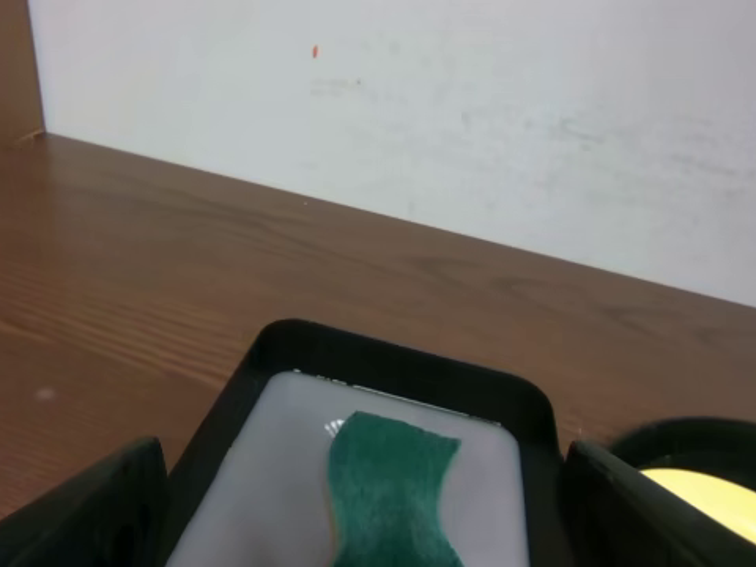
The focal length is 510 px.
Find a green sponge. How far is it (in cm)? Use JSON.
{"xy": [389, 459], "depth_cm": 26.9}
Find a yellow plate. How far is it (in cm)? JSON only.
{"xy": [744, 511], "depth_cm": 29.7}
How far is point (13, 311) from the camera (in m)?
0.365
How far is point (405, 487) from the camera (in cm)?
25.6
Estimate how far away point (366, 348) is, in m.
0.341
